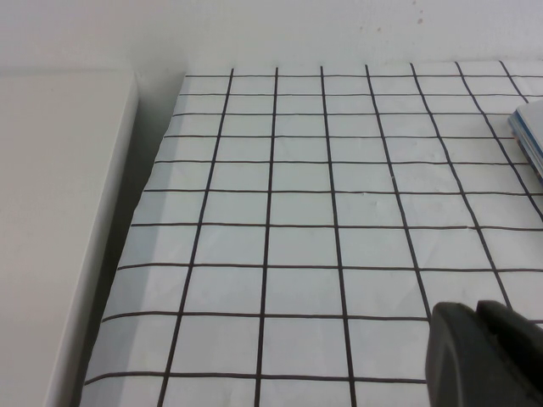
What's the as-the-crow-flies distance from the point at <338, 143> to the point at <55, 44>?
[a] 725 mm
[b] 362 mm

b

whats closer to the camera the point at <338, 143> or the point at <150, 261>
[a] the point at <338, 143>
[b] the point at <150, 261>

b

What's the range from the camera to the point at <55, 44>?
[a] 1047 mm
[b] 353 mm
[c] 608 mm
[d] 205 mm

c

